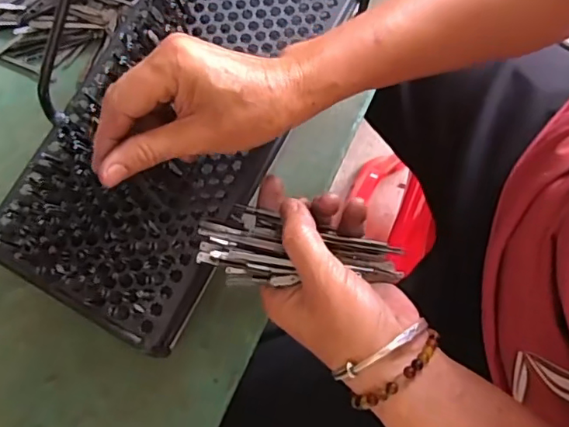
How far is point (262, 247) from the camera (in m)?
0.32
